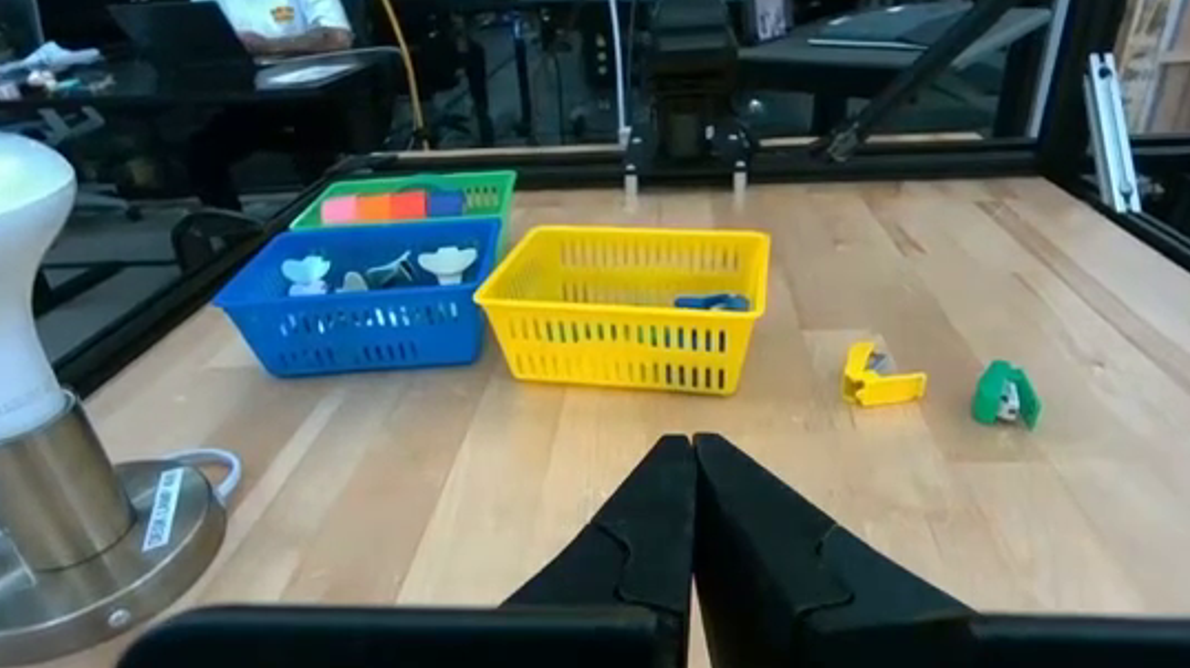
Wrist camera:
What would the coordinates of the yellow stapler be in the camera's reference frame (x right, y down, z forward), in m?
(0.128, 0.024, 0.364)
